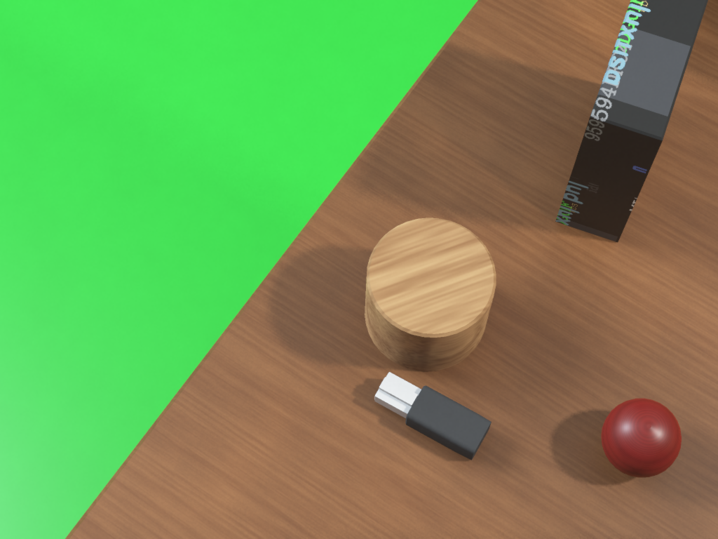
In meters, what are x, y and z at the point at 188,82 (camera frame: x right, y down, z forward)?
(-0.202, -0.222, 1.693)

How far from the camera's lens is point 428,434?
562 mm

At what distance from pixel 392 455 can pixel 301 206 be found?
1080mm

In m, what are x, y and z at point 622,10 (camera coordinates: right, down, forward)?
(0.119, -0.117, 0.646)

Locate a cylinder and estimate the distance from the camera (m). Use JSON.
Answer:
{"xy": [428, 293], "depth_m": 0.546}

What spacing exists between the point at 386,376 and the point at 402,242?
2.15 inches

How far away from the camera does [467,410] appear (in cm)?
55.8

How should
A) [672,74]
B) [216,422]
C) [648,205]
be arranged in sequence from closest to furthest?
[672,74] < [216,422] < [648,205]

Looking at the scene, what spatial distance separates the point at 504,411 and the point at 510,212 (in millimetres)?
88

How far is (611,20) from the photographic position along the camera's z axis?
644mm

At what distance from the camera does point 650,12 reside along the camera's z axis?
53.8 centimetres

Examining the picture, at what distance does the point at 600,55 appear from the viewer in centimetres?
63.7

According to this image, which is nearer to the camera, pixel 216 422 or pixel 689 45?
pixel 689 45

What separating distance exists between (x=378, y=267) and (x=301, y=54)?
3.905ft

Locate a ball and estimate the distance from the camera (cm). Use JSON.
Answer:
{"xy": [641, 438], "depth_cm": 53.7}

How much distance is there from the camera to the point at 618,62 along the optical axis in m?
0.53

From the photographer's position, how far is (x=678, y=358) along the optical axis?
1.906 ft

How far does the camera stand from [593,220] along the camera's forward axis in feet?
1.94
